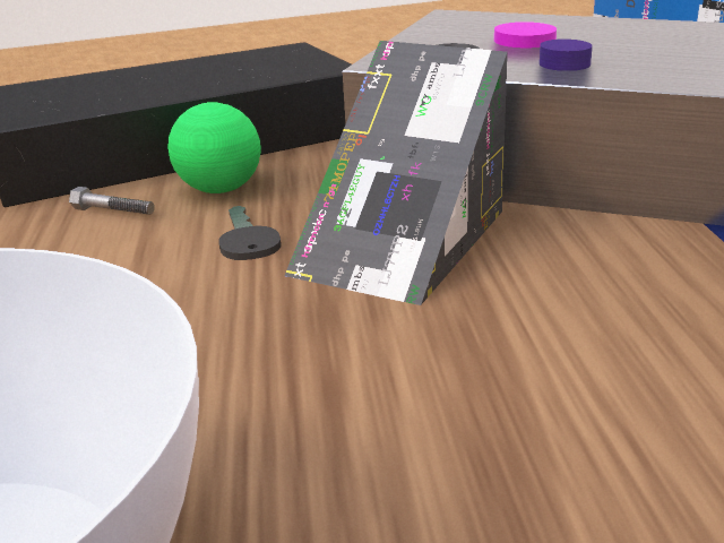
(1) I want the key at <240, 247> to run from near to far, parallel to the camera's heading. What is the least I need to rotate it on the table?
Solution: ~14 degrees
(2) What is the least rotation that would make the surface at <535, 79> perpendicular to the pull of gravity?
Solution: ~2 degrees
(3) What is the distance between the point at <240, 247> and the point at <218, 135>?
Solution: ~6.3cm
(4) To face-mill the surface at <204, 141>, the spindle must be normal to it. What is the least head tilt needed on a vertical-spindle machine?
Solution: ~63 degrees
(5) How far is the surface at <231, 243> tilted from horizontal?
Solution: ~0 degrees
